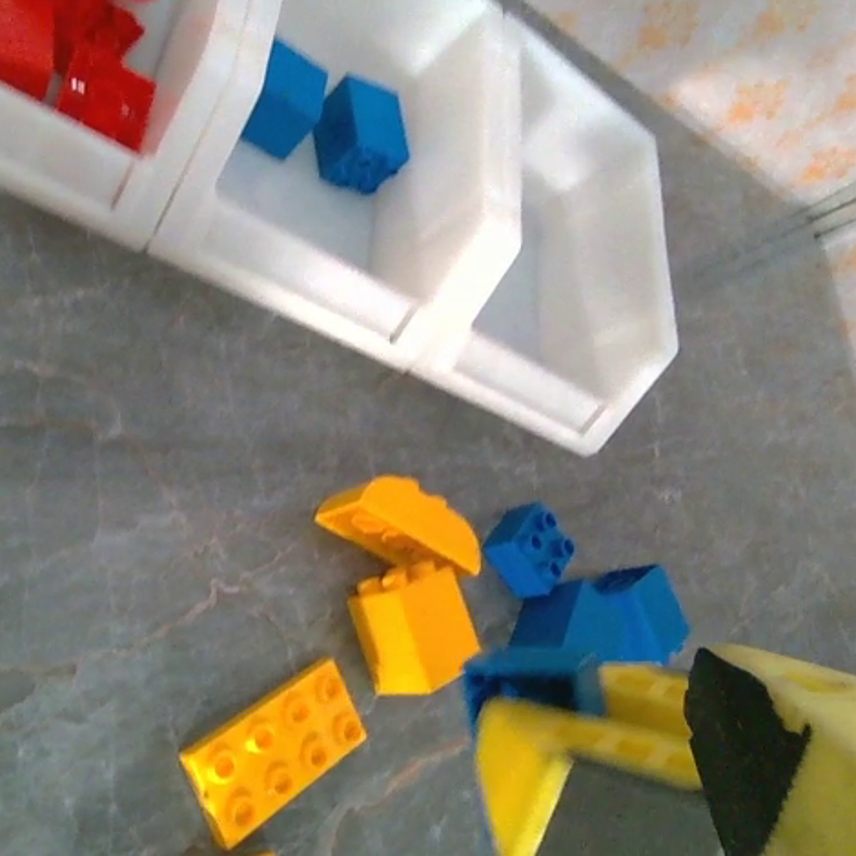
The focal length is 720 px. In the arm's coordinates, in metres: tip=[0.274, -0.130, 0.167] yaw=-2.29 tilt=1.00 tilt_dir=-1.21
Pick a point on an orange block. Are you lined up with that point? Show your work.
Orange block: at (414, 629)
Going straight down, the gripper lands at: (25, 698)
Gap right in the image ~ 0.126 m
Gap up in the image ~ 0.025 m
Image right, in the arm's axes = (cos(yaw), sin(yaw)) = (cos(-2.29), sin(-2.29)) = (-0.659, -0.752)
Image up, in the arm's axes = (-sin(yaw), cos(yaw)) = (0.752, -0.659)
Move = gap right * image right + gap up * image up = 0.126 * (-0.659, -0.752) + 0.025 * (0.752, -0.659) = (-0.064, -0.111) m
Target = tip + move = (0.274, -0.130) + (-0.064, -0.111) = (0.210, -0.241) m
Length of the move = sqrt((-0.064)**2 + (-0.111)**2) = 0.128 m
Lined up (within 0.02 m)? 0.128 >= 0.02, so no
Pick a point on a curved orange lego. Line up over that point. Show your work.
Curved orange lego: at (401, 519)
Going straight down, the gripper lands at: (25, 698)
Gap right in the image ~ 0.121 m
Gap up in the image ~ 0.065 m
Image right, in the arm's axes = (cos(yaw), sin(yaw)) = (cos(-2.29), sin(-2.29)) = (-0.659, -0.752)
Image up, in the arm's axes = (-sin(yaw), cos(yaw)) = (0.752, -0.659)
Move = gap right * image right + gap up * image up = 0.121 * (-0.659, -0.752) + 0.065 * (0.752, -0.659) = (-0.031, -0.134) m
Target = tip + move = (0.274, -0.130) + (-0.031, -0.134) = (0.243, -0.264) m
Length of the move = sqrt((-0.031)**2 + (-0.134)**2) = 0.138 m
Already lined up (within 0.02 m)? 0.138 >= 0.02, so no
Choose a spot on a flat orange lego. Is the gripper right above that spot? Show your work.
Flat orange lego: at (274, 747)
Going straight down, the gripper lands at: (25, 698)
Gap right in the image ~ 0.079 m
Gap up in the image ~ -0.014 m
Image right, in the arm's axes = (cos(yaw), sin(yaw)) = (cos(-2.29), sin(-2.29)) = (-0.659, -0.752)
Image up, in the arm's axes = (-sin(yaw), cos(yaw)) = (0.752, -0.659)
Move = gap right * image right + gap up * image up = 0.079 * (-0.659, -0.752) + (-0.014) * (0.752, -0.659) = (-0.063, -0.050) m
Target = tip + move = (0.274, -0.130) + (-0.063, -0.050) = (0.211, -0.180) m
Length of the move = sqrt((-0.063)**2 + (-0.050)**2) = 0.080 m
Lined up (within 0.02 m)? 0.080 >= 0.02, so no
